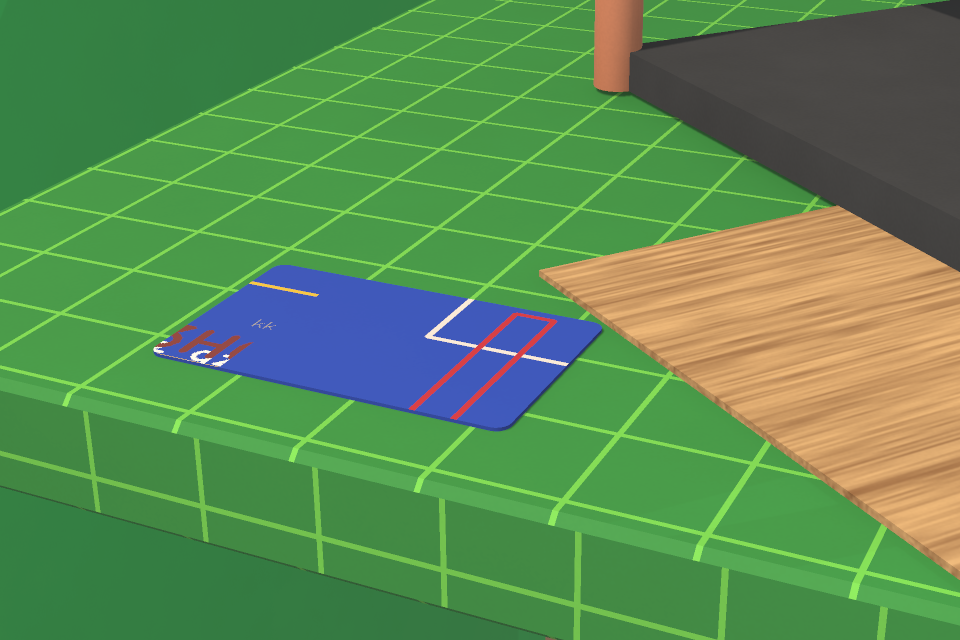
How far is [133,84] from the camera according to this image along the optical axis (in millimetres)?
693

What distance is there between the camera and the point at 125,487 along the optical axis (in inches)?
13.63

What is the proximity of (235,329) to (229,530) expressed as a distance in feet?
0.174

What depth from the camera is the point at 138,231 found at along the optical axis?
42.8cm

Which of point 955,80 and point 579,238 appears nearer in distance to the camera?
point 579,238

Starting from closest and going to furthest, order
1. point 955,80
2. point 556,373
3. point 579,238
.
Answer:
1. point 556,373
2. point 579,238
3. point 955,80

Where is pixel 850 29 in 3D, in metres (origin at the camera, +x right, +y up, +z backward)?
(0.122, 0.095, -0.543)

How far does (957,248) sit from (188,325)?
0.181 metres

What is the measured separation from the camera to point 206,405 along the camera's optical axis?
34.0 cm

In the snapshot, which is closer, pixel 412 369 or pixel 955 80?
pixel 412 369

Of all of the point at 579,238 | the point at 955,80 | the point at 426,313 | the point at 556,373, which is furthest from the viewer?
the point at 955,80

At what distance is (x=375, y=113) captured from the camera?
51.5cm

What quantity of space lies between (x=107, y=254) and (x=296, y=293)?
0.057 m

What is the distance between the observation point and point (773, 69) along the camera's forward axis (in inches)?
19.80

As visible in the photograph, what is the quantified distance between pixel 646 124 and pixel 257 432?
21.3cm

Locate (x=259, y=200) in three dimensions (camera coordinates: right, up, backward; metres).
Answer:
(-0.060, 0.032, -0.447)

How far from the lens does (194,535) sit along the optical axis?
343 millimetres

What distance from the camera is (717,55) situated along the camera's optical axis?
517 millimetres

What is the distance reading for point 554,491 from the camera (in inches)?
12.10

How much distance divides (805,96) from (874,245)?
0.273 ft

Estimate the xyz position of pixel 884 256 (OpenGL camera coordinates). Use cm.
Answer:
(9.8, 1.5, -40.2)

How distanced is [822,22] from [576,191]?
14.9cm
